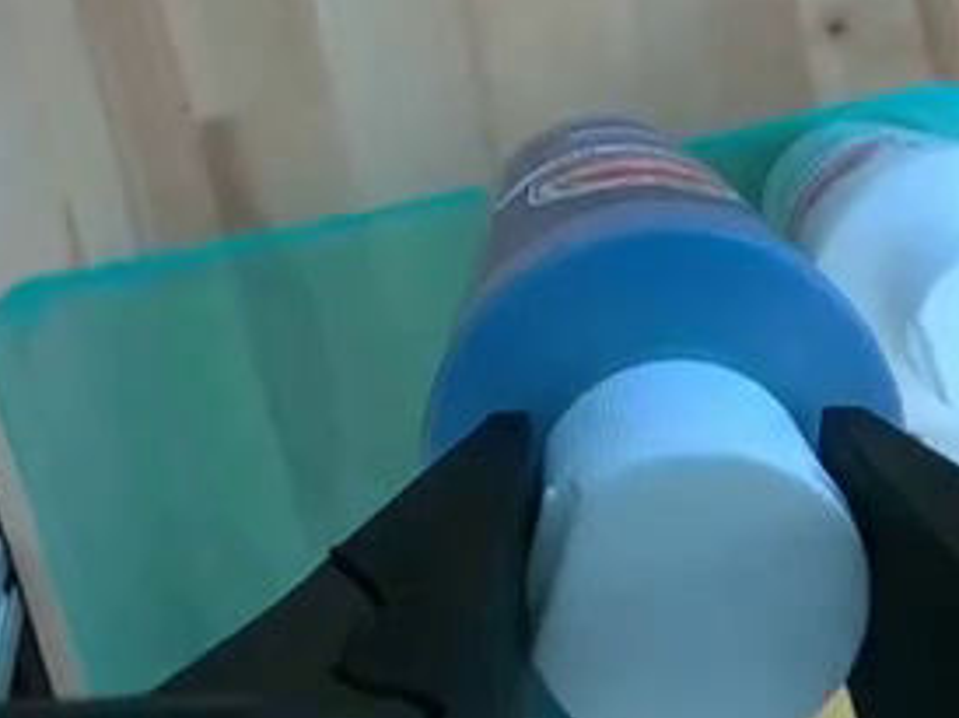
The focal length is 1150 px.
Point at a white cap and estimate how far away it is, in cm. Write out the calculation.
Location: (705, 597)
Endpoints: (558, 560), (862, 560)
Size in the image = 862 - 558 = 304 px
True size ~ 2.4 cm
Distance = focal length * true size / size in the image = 1150 * 2.4 / 304 = 9.1 cm
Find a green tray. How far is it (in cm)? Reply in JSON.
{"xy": [215, 369], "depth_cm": 34.5}
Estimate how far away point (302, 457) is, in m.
0.347
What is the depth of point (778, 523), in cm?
8.8
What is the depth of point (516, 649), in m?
0.088
